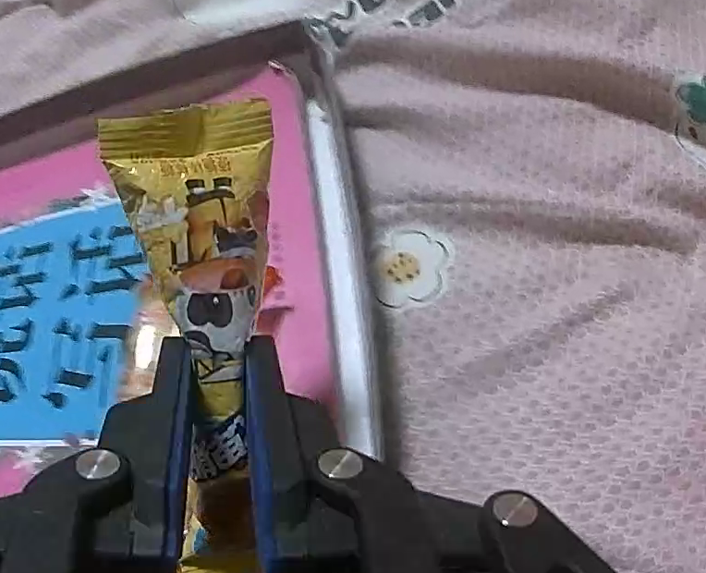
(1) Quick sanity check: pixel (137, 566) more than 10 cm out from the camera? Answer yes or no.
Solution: No.
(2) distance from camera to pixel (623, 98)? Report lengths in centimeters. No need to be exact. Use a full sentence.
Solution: Pixel (623, 98) lies at roughly 19 cm from the camera.
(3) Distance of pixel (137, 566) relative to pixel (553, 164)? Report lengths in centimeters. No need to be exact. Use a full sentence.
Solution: Pixel (553, 164) and pixel (137, 566) are 18 cm apart.
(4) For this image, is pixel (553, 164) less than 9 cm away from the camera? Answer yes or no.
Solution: No.
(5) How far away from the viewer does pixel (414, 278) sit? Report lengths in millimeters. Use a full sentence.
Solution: Pixel (414, 278) appears at a camera distance of 190 mm.
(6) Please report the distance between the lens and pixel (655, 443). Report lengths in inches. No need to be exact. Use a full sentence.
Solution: Looking through the camera, pixel (655, 443) is about 5 in away.
